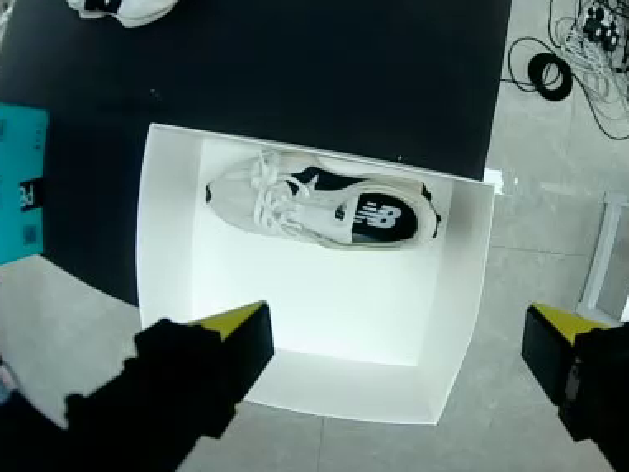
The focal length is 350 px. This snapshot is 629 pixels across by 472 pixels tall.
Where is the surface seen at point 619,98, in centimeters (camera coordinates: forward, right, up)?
(96.7, 128.0, 56.2)

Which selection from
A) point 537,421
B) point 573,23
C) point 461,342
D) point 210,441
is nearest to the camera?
point 461,342

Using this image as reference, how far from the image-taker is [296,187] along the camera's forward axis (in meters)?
0.399

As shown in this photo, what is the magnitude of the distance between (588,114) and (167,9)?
1.475 meters

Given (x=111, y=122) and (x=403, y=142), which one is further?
(x=111, y=122)

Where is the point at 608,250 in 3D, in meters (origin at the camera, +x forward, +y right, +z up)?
(1.075, 1.204, -0.106)

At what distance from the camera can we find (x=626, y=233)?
3.553 feet

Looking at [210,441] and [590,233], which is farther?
[210,441]

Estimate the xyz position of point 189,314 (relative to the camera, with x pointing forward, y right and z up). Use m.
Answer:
(0.525, -0.204, -0.128)

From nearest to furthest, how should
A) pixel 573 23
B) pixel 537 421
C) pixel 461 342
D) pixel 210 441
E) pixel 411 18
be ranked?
1. pixel 461 342
2. pixel 411 18
3. pixel 573 23
4. pixel 537 421
5. pixel 210 441

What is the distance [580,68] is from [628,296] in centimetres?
111.1

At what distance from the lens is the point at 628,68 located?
90.1cm

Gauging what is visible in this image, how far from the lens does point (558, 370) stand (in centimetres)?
7.1

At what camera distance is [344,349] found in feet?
1.681

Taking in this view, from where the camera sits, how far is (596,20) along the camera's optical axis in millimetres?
865

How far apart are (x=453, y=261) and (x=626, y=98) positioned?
4.621 ft

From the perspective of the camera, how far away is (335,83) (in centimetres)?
43.8

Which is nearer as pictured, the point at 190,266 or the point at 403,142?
the point at 403,142

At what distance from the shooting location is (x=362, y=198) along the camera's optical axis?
37.8 cm

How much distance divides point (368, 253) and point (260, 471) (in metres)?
1.793

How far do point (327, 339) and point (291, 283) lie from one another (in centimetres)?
10.2

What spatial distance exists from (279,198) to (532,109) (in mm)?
1161

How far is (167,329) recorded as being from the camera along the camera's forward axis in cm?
8.9
